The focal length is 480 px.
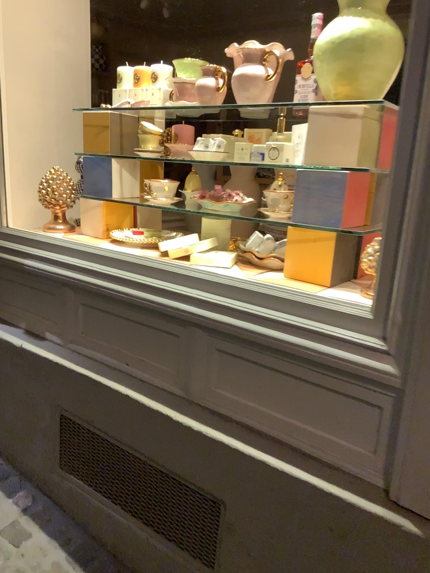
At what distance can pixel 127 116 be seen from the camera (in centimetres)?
165

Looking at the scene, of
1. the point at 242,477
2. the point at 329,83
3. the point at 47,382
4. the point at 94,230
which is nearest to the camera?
the point at 242,477

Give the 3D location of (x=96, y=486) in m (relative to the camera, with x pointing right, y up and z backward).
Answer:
(-0.37, -0.64, -1.49)

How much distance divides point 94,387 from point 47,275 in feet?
1.38

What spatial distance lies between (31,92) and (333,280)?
135cm

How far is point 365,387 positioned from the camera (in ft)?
3.14

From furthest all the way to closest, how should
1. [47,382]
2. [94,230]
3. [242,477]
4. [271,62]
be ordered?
[94,230]
[47,382]
[271,62]
[242,477]

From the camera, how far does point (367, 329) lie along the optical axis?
3.15 feet

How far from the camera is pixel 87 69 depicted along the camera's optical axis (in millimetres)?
2002

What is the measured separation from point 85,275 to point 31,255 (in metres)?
0.29

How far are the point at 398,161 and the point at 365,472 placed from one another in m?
0.63

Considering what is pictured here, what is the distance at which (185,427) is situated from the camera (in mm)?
1178

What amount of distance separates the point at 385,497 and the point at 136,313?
0.76 m

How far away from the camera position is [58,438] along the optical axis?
158cm

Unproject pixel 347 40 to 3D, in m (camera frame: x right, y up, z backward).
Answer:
(0.32, 0.58, -1.14)

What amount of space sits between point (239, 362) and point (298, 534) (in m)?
0.39

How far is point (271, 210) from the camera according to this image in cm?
187

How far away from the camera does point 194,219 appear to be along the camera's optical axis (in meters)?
2.12

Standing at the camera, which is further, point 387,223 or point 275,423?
point 275,423

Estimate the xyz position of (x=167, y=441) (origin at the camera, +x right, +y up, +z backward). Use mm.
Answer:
(-120, -418, -1239)

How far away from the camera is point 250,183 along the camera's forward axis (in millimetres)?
2080

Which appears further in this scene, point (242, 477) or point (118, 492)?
point (118, 492)

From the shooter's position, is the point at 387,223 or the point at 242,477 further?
the point at 242,477
